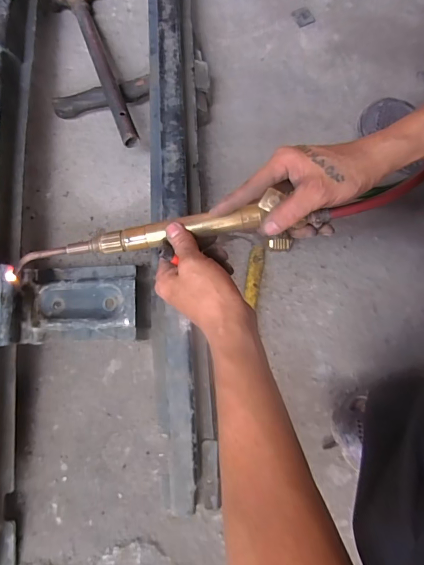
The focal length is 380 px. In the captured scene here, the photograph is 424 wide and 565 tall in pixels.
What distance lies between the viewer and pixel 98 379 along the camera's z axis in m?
0.54

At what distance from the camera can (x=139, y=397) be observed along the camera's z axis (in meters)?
0.54

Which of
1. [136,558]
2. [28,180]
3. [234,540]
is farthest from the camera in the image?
[28,180]

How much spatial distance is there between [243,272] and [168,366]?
0.18 meters

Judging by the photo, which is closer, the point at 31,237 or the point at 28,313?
the point at 28,313

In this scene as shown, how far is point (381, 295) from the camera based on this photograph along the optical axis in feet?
1.93

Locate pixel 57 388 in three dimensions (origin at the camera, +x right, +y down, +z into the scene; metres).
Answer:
(-0.219, 0.144, 0.532)

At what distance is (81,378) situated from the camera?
1.758ft

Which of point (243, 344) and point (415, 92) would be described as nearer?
point (243, 344)

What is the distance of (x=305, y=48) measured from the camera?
0.63 meters

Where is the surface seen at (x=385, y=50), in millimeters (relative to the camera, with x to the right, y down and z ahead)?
(293, -401, 648)

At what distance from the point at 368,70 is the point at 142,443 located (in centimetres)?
68.5

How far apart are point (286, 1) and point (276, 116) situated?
0.23m

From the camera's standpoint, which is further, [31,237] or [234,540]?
[31,237]

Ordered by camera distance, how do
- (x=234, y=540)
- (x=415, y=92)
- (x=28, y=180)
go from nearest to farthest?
1. (x=234, y=540)
2. (x=28, y=180)
3. (x=415, y=92)

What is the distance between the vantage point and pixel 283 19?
25.16 inches

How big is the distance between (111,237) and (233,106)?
35.7 centimetres

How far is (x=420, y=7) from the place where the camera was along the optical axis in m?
0.67

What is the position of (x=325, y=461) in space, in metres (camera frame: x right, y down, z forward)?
(0.141, 0.226, 0.553)

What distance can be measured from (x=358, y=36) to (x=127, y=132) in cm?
44.3

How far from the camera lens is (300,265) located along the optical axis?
58.8 cm

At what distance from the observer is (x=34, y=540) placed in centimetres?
50.6

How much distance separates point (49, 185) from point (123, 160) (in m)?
0.12
